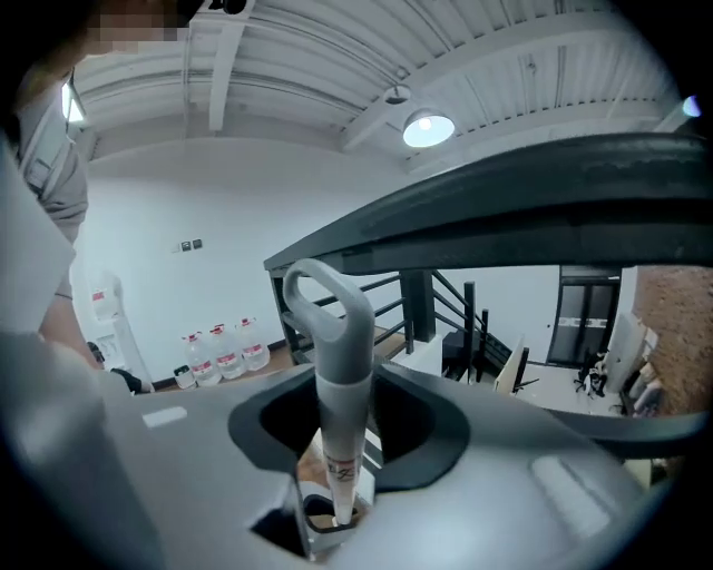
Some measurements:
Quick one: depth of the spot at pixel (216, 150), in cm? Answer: Approx. 129.3 cm
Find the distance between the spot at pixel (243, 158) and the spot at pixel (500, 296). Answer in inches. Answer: Approx. 239.8 in
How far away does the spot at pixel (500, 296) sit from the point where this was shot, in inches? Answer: Approx. 147.4 in
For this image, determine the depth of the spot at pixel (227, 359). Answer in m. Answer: Approx. 1.299 m
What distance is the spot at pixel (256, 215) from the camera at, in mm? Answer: Approx. 1674 mm
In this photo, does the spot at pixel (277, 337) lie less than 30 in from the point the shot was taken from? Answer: No
